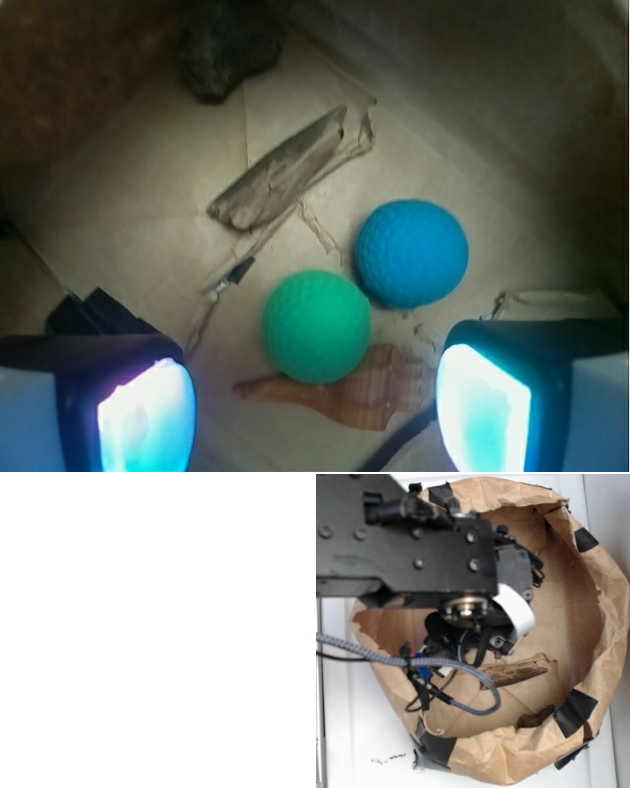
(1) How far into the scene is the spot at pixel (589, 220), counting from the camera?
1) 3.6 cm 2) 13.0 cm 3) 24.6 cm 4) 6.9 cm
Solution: 2
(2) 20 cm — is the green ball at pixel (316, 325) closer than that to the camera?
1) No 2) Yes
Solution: 2
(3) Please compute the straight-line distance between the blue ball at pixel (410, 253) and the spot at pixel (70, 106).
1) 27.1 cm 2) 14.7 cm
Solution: 2
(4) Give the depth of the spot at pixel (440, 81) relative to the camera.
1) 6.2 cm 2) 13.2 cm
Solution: 2
